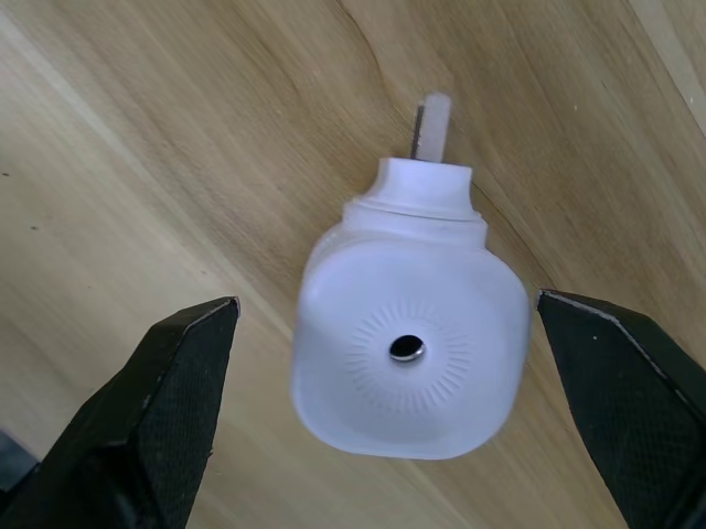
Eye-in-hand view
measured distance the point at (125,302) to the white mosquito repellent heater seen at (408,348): 8.7 centimetres
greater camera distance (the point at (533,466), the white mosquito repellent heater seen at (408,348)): the point at (533,466)
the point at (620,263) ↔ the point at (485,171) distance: 5.1 centimetres
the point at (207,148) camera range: 11.5 centimetres
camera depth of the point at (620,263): 12.7 centimetres
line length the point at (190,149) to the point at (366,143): 4.7 centimetres
